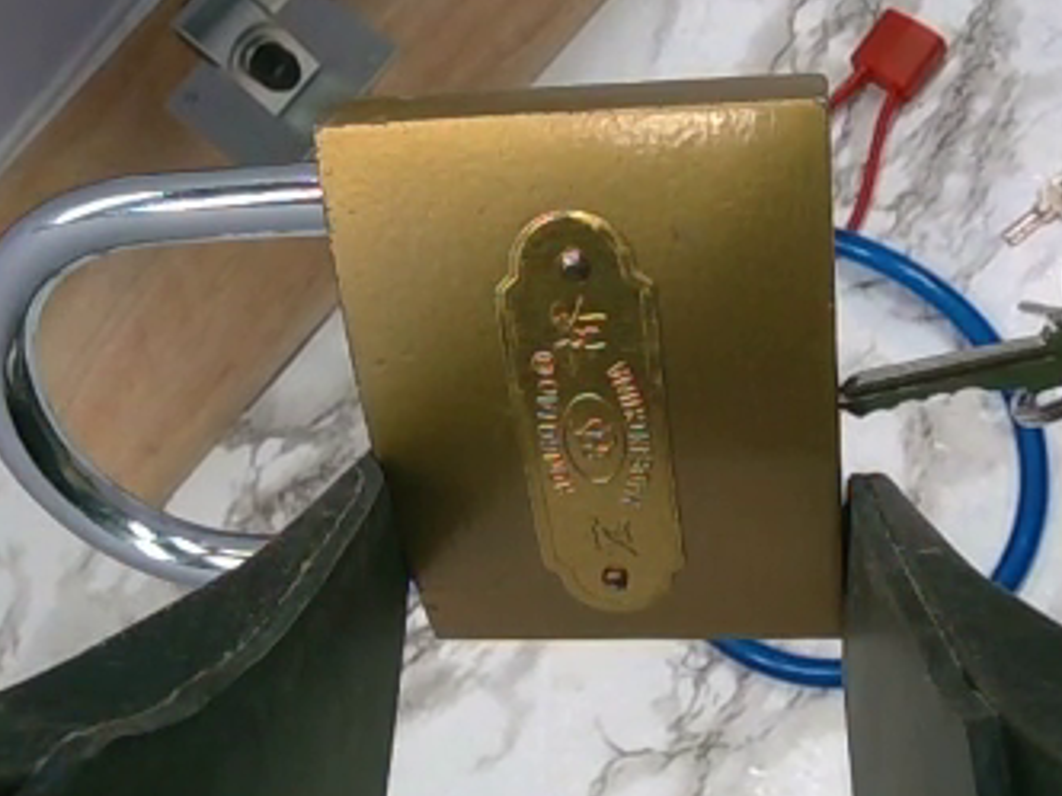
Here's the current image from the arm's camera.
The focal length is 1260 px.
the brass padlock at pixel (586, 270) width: 4.9cm.
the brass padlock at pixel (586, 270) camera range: 12.2cm.
